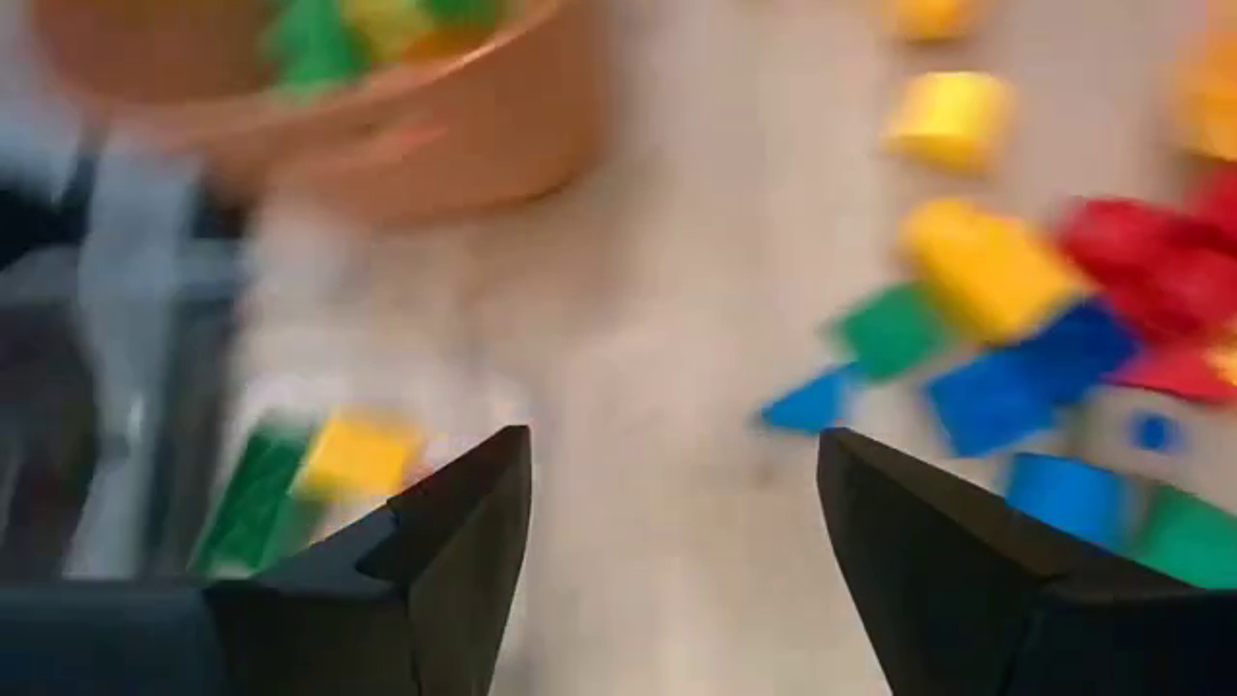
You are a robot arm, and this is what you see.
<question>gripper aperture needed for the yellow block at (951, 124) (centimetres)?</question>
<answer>Approximately 4.4 cm.</answer>
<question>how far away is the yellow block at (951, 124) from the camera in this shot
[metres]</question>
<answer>Approximately 0.245 m.</answer>
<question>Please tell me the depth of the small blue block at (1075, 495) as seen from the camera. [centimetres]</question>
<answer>Approximately 21.4 cm.</answer>
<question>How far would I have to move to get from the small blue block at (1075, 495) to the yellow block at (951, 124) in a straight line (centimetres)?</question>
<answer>Approximately 14.5 cm.</answer>
